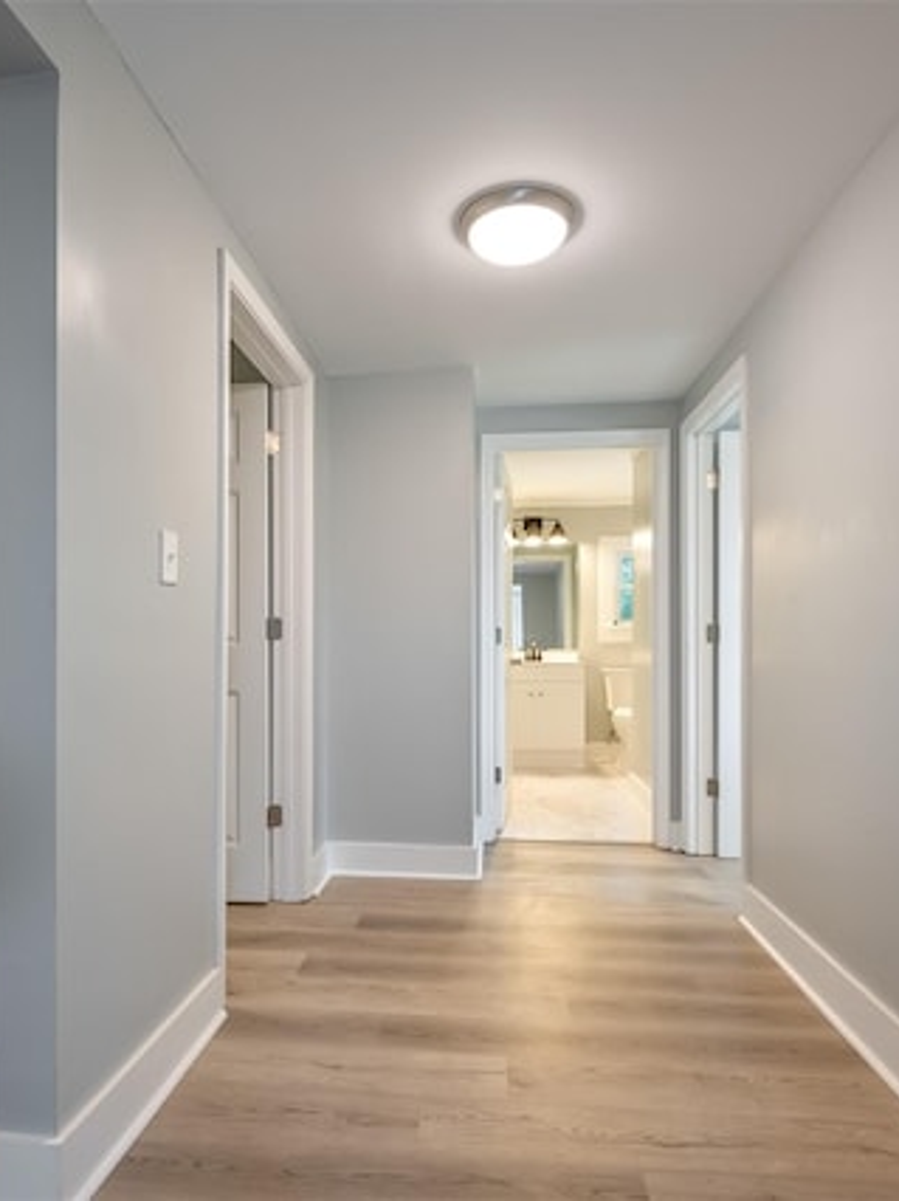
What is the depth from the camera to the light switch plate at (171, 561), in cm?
165.8
